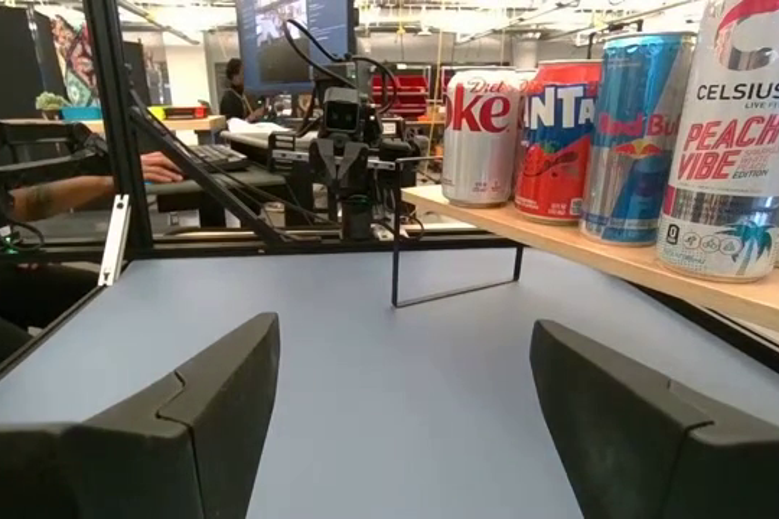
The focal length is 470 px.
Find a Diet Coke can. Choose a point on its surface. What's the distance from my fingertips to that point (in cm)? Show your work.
Where the fingertips would meet: at (410, 341), depth ≈ 10.9 cm
Diet Coke can: at (482, 100), depth ≈ 40.2 cm
Ahead = object depth - fingertip depth = 40.2 - 10.9 = 29.3 cm
Right of the fingertips ≈ 9.1 cm
Down from the fingertips ≈ -15.9 cm
Distance = sqrt(ahead^2 + right^2 + down^2) = sqrt(29.3^2 + 9.1^2 + (-15.9)^2) = 34.6 cm
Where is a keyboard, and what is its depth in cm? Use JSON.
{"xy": [235, 160], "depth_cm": 127.6}
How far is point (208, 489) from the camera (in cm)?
6.7
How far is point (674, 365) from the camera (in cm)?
45.8
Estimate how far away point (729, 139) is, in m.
0.23
